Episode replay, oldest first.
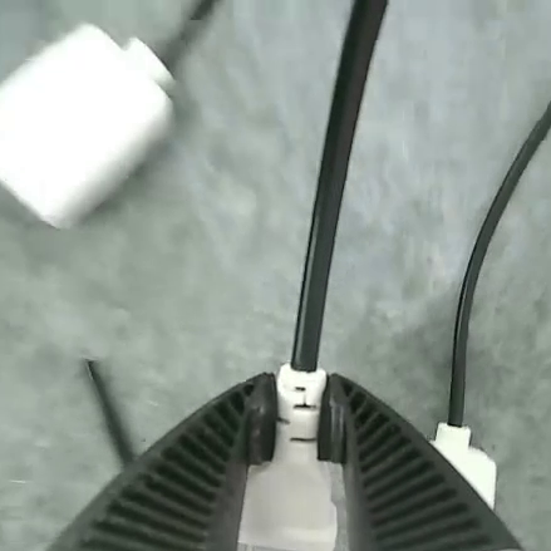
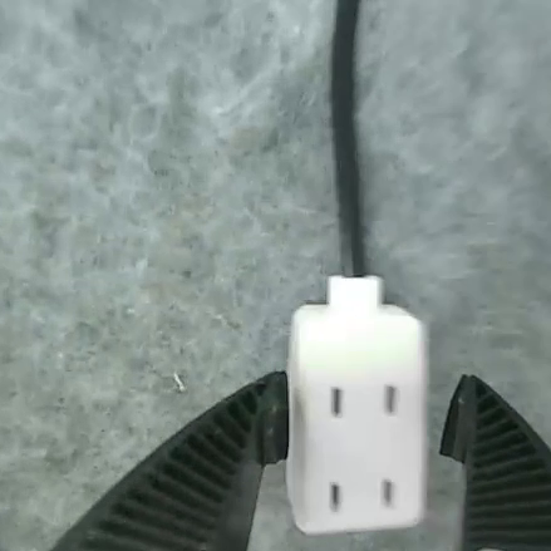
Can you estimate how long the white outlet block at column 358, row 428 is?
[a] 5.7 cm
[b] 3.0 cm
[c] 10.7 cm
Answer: a
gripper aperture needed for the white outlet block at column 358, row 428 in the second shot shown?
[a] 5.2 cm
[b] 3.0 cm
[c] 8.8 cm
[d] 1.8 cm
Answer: b
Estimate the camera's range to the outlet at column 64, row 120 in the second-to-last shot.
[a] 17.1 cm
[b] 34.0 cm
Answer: a
